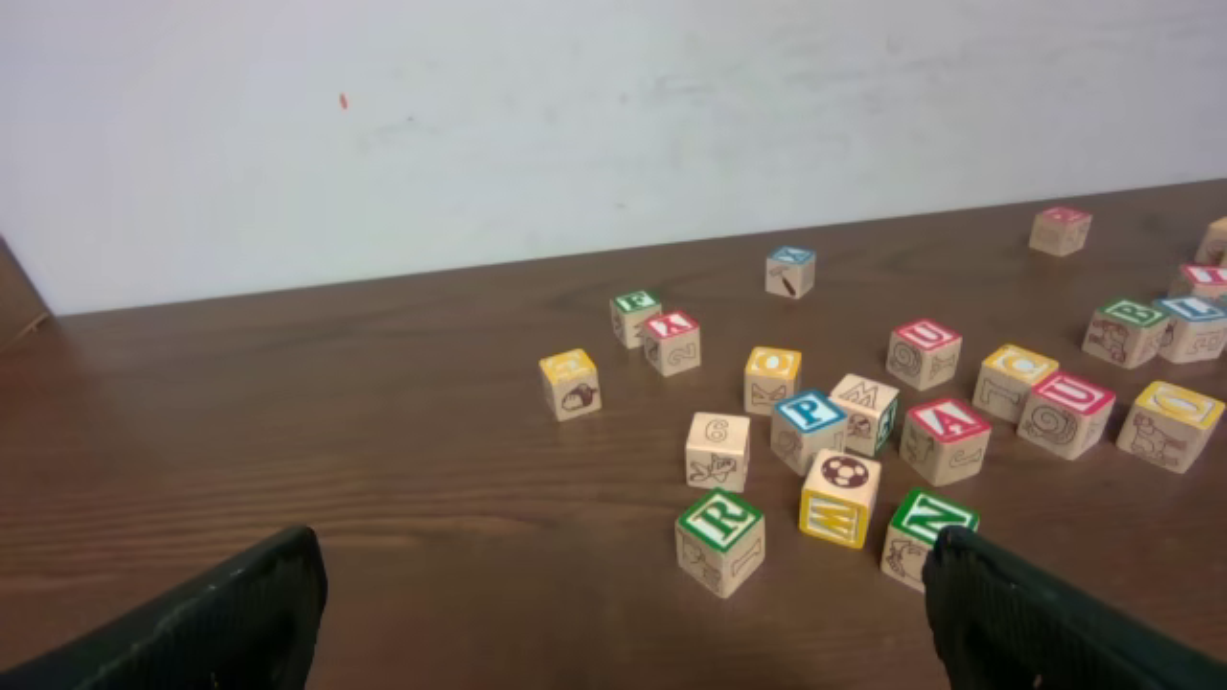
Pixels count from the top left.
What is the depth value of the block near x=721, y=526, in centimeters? From where the picture was taken, the block near x=721, y=526 is about 27.2 cm away.
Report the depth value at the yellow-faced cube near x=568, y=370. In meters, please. The range from the camera to the yellow-faced cube near x=568, y=370 is 0.387 m.
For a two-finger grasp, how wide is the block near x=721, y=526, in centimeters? The physical width of the block near x=721, y=526 comes out to 4.0 cm.
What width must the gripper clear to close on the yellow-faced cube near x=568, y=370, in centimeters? The width of the yellow-faced cube near x=568, y=370 is 3.3 cm.
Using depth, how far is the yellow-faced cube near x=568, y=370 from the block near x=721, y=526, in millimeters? Measured point to point, the yellow-faced cube near x=568, y=370 and the block near x=721, y=526 are 152 mm apart.
